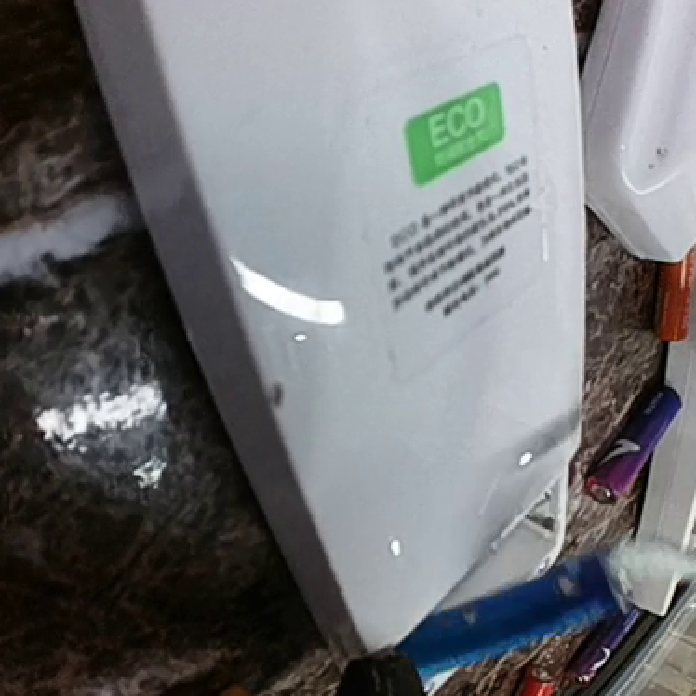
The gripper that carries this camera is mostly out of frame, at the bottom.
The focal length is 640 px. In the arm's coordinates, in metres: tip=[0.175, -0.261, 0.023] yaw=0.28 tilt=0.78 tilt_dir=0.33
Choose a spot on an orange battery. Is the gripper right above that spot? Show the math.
Orange battery: pixel (676, 289)
Where the gripper would land: (326, 640)
Error right in the image ≈ 0.115 m
Error up in the image ≈ 0.039 m
Image right, in the arm's axes = (cos(yaw), sin(yaw)) = (cos(0.28), sin(0.28)) = (0.961, 0.276)
Image up, in the arm's axes = (-sin(yaw), cos(yaw)) = (-0.276, 0.961)
Move = error right · image right + error up · image up = 0.115 · (0.961, 0.276) + 0.039 · (-0.276, 0.961) = (0.100, 0.069) m
Goal = tip + move = (0.175, -0.261) + (0.100, 0.069) = (0.275, -0.192) m
Distance to move = √(0.100² + 0.069²) = 0.121 m
Lined up (within 0.02 m)? 0.121 ≥ 0.02, so no
